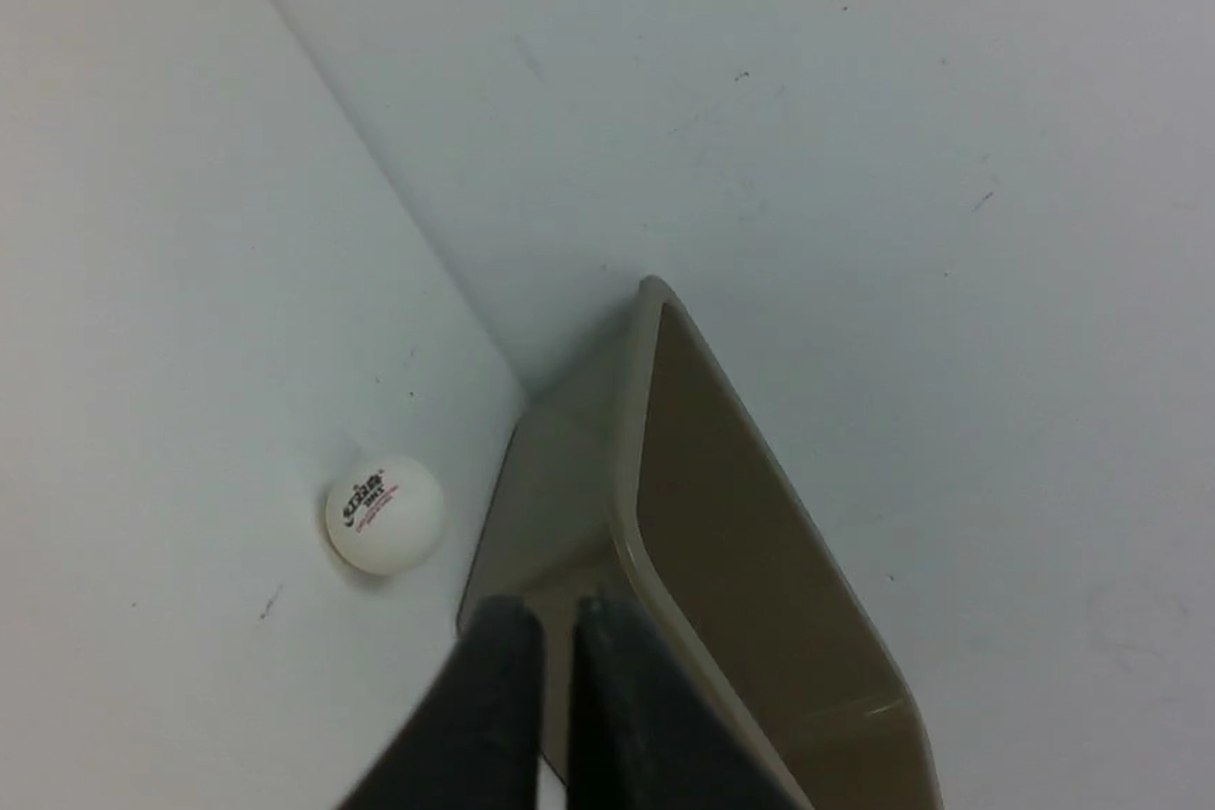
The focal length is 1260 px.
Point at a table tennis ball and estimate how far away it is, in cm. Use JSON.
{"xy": [386, 500], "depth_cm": 41.2}
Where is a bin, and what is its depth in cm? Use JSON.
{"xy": [666, 447], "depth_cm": 61.0}
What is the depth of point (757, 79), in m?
0.544
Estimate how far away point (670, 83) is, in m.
0.551
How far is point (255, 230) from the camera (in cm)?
45.8
